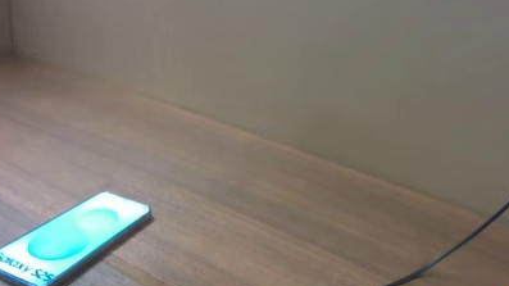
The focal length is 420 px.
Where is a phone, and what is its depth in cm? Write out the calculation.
Position in the image: (40, 257)
Opposite edges: (7, 279), (141, 204)
Size in the image = sqrt((141 - 7)^2 + (279 - 204)^2) = 154 px
Actual size: about 14.3 cm
Distance from the camera = focal length * actual size / size in the image = 420 * 14.3 / 154 = 39.0 cm
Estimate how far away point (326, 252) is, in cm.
44.3
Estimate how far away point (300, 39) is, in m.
0.632
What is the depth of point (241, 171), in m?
0.583
